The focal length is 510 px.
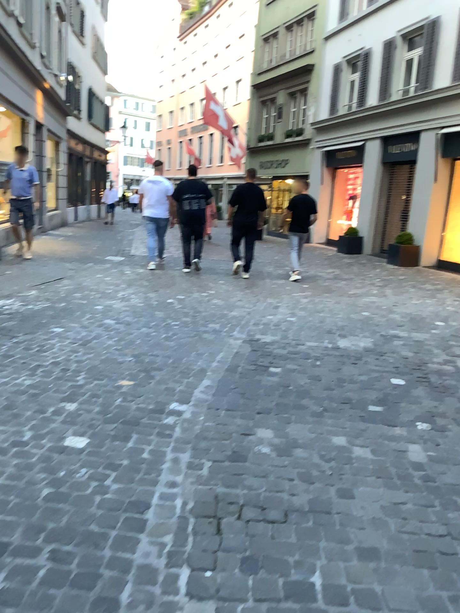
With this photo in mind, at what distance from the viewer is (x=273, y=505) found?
7.02ft

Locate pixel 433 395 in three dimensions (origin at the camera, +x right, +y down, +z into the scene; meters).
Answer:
(1.42, 0.66, 3.54)

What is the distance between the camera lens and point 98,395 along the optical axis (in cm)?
317

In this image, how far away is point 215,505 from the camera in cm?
213

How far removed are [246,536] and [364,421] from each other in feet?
4.41

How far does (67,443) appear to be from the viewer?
253 centimetres

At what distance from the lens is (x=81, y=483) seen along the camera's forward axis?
2.20 m

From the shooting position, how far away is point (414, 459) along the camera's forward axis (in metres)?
2.59

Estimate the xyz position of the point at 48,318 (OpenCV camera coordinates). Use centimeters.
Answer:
(-170, 18, 479)

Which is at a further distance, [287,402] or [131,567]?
[287,402]

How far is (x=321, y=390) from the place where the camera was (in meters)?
3.52

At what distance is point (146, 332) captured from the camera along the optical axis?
4.68 meters

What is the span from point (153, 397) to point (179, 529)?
1327 millimetres

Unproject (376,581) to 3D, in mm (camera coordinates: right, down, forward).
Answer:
(494, 948, 1715)

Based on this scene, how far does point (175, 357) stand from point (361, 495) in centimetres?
214

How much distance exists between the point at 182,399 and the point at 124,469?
2.97 ft

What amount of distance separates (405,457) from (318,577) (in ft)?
3.55

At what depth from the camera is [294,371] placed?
3.89 meters

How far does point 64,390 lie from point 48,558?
5.02ft
